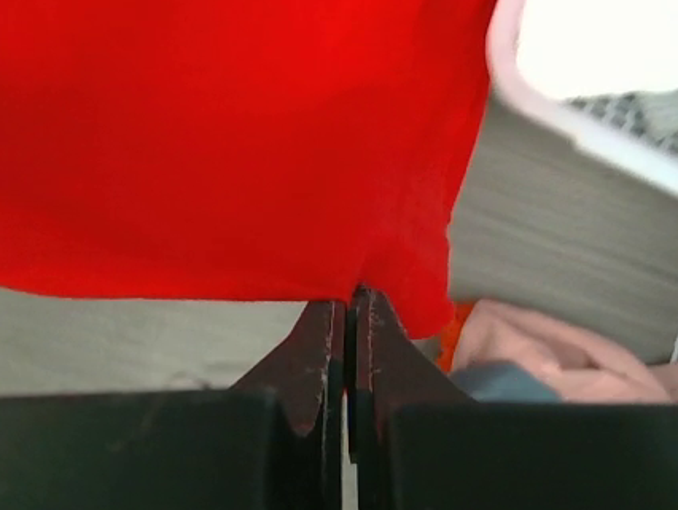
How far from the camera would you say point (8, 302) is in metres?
0.361

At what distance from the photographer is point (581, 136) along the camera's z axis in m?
0.305

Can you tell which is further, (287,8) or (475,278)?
(475,278)

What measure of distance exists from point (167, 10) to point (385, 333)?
310 mm

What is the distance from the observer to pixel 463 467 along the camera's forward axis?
0.106 feet

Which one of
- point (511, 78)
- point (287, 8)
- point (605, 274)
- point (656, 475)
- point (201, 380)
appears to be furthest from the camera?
point (605, 274)

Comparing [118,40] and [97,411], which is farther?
[118,40]

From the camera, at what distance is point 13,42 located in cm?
34.9

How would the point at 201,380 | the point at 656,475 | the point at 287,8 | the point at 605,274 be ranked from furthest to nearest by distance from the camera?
the point at 605,274 → the point at 201,380 → the point at 287,8 → the point at 656,475

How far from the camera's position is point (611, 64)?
1.255ft

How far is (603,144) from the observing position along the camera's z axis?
0.307 m

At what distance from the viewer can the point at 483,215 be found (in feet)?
1.326

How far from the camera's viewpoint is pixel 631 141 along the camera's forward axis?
1.019ft

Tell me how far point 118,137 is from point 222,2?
3.83 inches

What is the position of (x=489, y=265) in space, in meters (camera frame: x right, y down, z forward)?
(0.099, 0.007, 0.405)

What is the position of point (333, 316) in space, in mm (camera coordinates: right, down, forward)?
(-1, 12, 120)

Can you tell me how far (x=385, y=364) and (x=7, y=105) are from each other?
0.329 metres

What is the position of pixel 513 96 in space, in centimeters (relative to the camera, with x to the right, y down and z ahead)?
(8.5, -7.7, 29.5)

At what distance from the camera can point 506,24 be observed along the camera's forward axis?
0.974 ft

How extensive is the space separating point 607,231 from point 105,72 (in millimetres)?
334

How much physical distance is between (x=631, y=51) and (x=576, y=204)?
104 millimetres

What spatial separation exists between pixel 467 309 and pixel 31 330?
0.839 ft

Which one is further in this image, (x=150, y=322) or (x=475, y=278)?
(x=475, y=278)
